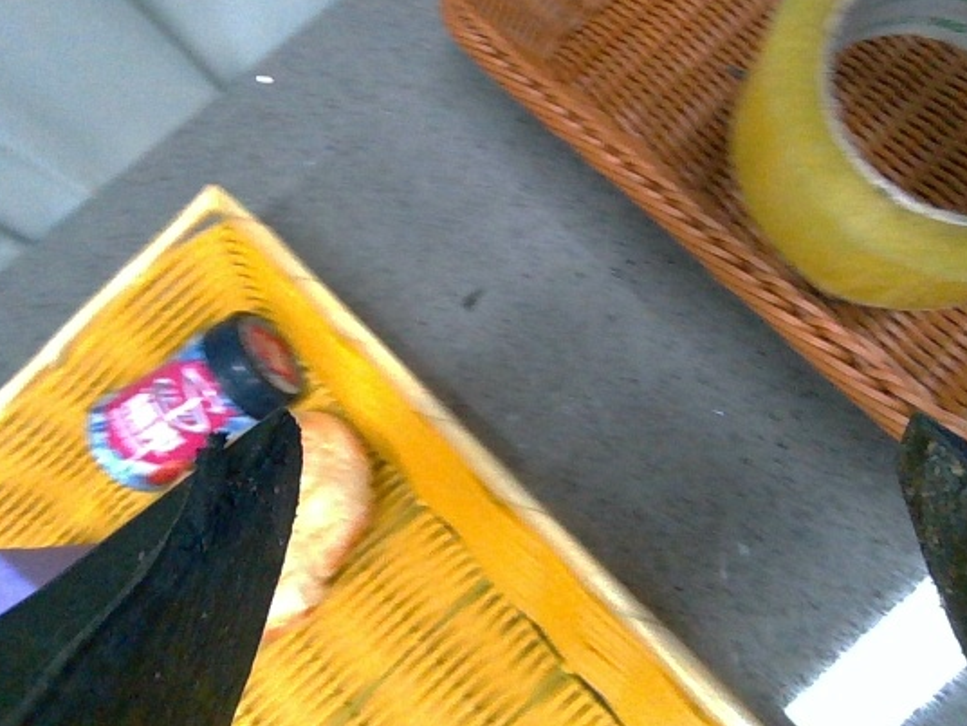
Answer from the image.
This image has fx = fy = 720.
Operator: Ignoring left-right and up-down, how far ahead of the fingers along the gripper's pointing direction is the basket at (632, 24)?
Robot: 30.1 cm.
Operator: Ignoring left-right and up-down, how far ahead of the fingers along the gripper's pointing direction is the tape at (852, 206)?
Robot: 11.0 cm.
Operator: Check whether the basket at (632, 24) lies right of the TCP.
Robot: Yes.
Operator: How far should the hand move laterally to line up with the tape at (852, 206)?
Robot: Right by 8.2 cm.
